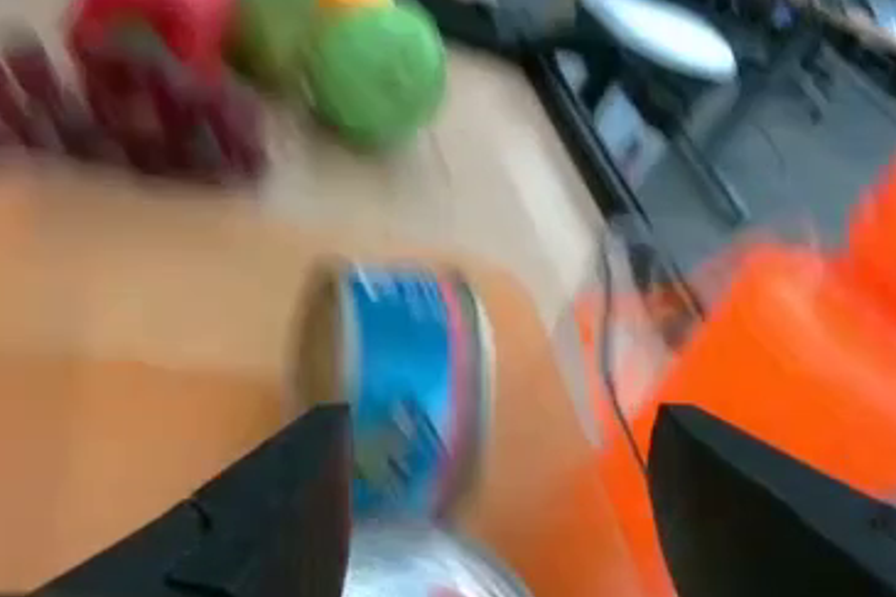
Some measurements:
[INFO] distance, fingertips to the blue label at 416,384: 111 millimeters
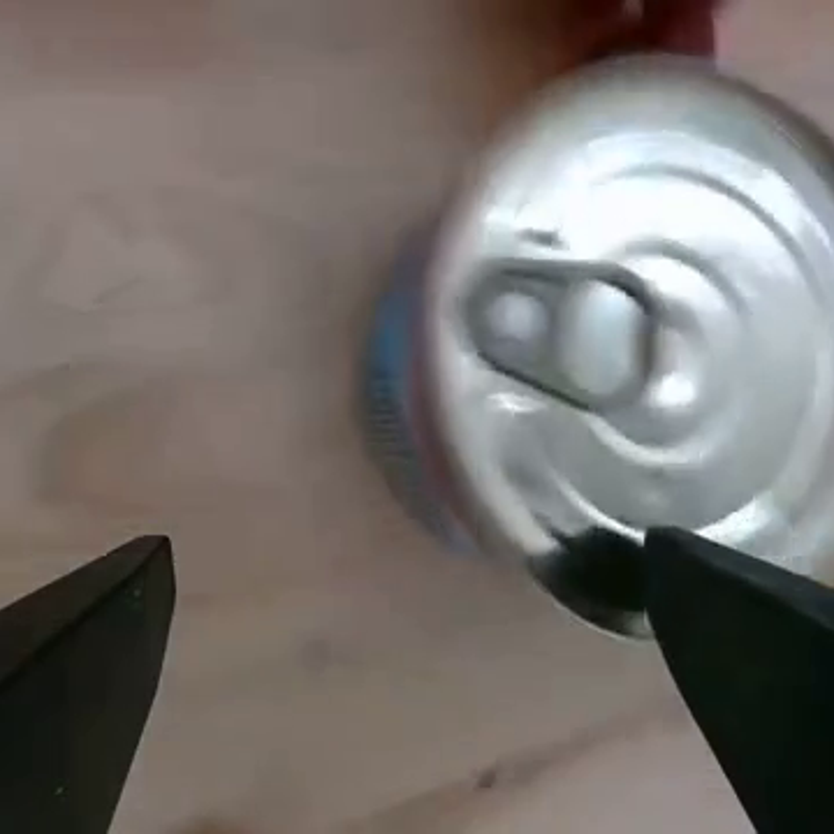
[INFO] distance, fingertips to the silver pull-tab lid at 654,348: 52 millimeters
